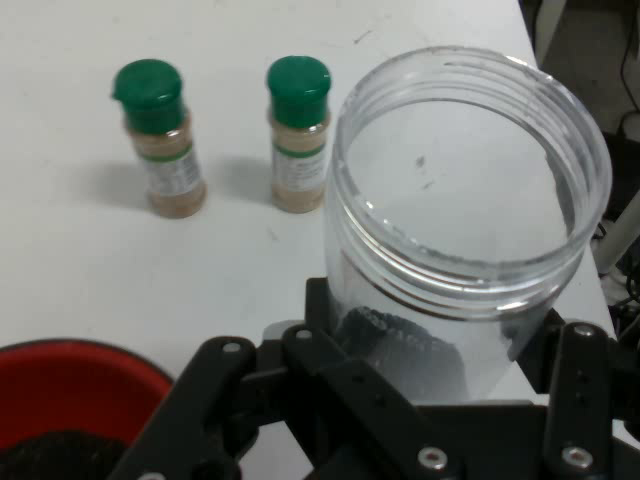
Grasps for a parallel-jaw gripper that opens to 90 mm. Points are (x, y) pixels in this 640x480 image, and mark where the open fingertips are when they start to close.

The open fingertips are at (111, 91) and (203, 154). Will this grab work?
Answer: Yes

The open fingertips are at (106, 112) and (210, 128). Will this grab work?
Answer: Yes

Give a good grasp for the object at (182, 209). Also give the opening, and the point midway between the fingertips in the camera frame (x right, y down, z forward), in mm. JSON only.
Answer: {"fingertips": [[103, 132], [209, 112]], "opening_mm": 59, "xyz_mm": [-92, -66, 344]}

